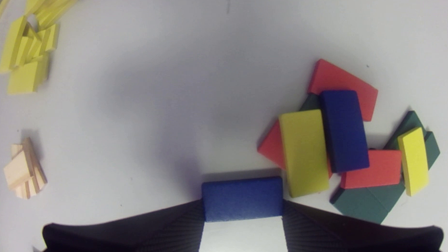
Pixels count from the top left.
(1) longest dimension the yellow brick at (304, 152)
Solution: 4.2 centimeters or so.
(2) Out of the single blue brick at (241, 197) and the yellow brick at (304, 152), which one is the farther away?
Solution: It's the single blue brick.
